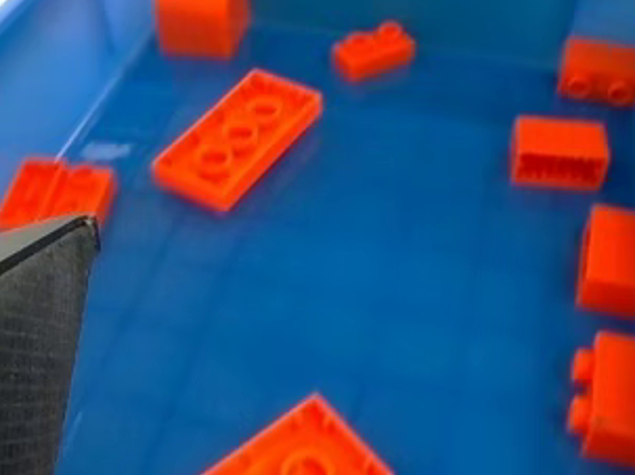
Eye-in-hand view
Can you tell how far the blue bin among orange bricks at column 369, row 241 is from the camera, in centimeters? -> 26.9cm
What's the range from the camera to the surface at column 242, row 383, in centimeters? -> 23.6cm
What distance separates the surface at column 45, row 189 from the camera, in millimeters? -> 270mm
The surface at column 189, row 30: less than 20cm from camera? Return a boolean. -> false
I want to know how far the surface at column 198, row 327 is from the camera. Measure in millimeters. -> 249mm
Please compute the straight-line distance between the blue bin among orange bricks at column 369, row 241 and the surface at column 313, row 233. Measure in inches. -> 0.7in
